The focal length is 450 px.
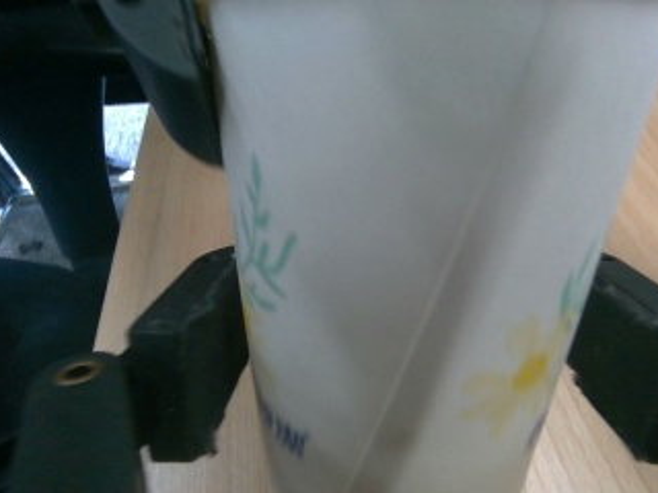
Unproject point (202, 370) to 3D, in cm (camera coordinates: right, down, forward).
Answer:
(-2.1, 2.1, 7.6)

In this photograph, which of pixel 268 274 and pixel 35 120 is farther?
pixel 35 120

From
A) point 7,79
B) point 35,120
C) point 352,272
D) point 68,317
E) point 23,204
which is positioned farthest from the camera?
point 23,204

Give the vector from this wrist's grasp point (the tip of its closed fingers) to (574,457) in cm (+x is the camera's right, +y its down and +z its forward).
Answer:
(7.1, 6.9, 4.2)

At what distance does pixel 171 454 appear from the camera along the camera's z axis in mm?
76

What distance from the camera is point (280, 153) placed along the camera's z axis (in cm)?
6.2

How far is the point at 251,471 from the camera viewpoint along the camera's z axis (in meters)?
0.16

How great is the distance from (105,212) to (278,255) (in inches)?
18.15

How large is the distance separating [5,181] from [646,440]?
1.55 m

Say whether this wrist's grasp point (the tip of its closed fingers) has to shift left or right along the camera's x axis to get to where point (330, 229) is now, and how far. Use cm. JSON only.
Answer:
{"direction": "left", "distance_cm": 1.7}

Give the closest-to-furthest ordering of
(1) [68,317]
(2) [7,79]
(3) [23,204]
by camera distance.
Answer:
(1) [68,317] < (2) [7,79] < (3) [23,204]

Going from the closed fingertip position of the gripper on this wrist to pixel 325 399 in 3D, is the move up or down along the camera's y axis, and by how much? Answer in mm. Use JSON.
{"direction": "down", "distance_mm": 19}

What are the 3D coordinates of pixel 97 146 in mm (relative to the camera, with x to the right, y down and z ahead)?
(-214, -93, 429)

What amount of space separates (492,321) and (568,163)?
0.02 meters

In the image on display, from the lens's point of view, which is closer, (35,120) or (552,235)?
(552,235)

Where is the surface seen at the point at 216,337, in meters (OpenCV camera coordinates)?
(-0.019, 0.016, 0.079)

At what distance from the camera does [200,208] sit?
0.854 feet

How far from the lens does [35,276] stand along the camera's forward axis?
314 mm

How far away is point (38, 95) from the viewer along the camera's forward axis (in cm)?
37.0

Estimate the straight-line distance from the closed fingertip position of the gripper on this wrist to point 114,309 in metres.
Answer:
0.16

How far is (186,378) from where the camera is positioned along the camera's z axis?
72 mm

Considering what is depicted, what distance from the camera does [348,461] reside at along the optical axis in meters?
0.08

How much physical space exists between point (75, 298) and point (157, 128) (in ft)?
0.42

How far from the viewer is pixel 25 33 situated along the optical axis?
0.35 m

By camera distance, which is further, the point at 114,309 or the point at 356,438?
the point at 114,309

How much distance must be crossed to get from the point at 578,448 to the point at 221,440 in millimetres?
132
